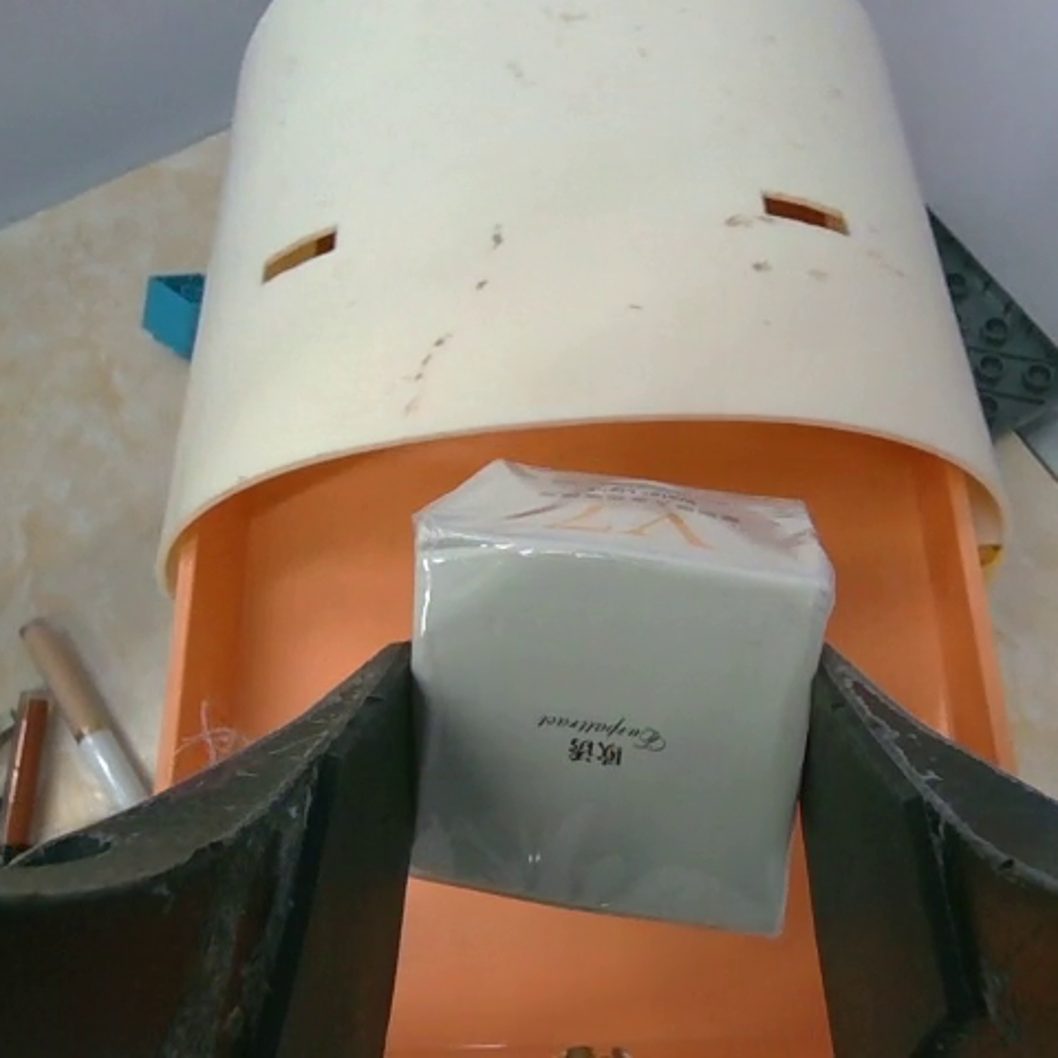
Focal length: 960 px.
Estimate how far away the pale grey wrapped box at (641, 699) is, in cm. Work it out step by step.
Actual size ~ 5.4 cm
Edges: (412, 668), (807, 722)
Size in the image = sqrt((807 - 412)**2 + (722 - 668)**2) = 399 px
Distance = focal length * actual size / size in the image = 960 * 5.4 / 399 = 13.0 cm
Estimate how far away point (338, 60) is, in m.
0.237
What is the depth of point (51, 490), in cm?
46.7
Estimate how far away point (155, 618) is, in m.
0.439
